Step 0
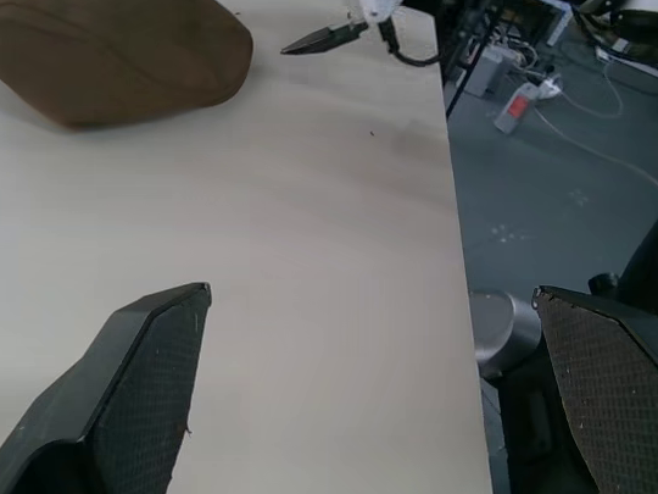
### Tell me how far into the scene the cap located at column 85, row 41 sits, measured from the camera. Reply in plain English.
The distance from the camera to the cap located at column 85, row 41 is 325mm.

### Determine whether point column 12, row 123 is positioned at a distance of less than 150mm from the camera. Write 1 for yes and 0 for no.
0

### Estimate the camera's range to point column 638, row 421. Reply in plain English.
Point column 638, row 421 is at a depth of 70mm.

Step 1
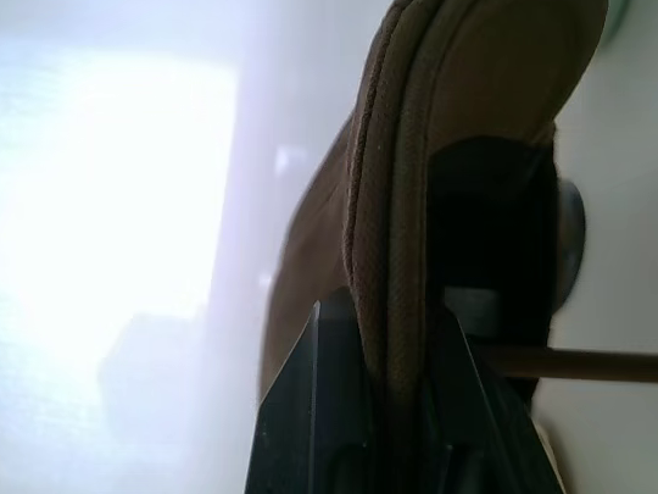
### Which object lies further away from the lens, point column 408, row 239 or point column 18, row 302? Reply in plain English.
Between point column 18, row 302 and point column 408, row 239, the one that lies farther from the camera is point column 18, row 302.

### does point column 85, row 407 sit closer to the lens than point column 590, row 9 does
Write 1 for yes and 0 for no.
0

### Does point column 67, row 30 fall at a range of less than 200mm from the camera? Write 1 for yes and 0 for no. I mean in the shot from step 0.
0

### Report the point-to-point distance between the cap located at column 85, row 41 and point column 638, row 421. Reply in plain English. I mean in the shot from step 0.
The straight-line distance between the cap located at column 85, row 41 and point column 638, row 421 is 369mm.

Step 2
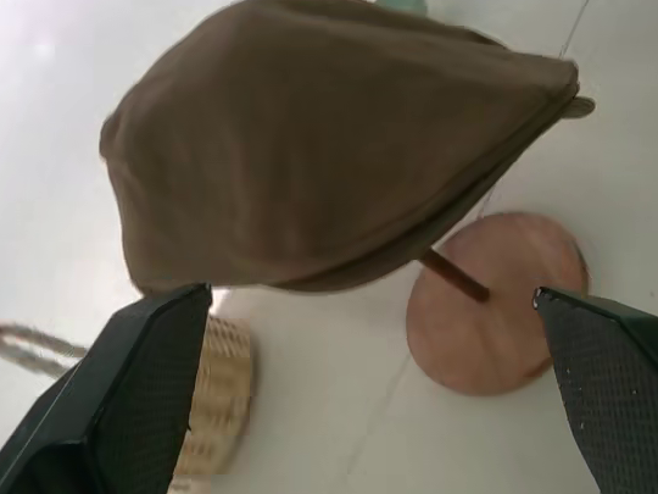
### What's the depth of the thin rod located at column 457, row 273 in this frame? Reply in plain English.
The distance from the camera to the thin rod located at column 457, row 273 is 332mm.

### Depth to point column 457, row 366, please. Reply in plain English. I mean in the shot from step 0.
Relative to the camera, point column 457, row 366 sits at a depth of 319mm.

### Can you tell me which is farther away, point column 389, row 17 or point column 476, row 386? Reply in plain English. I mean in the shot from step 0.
Comparing how far point column 389, row 17 and point column 476, row 386 are from the camera, the farther is point column 389, row 17.

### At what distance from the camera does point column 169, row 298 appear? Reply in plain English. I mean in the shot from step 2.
The range from the camera to point column 169, row 298 is 86mm.

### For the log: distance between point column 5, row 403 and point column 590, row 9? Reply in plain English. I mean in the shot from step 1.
Point column 5, row 403 and point column 590, row 9 sit about 806mm from each other.

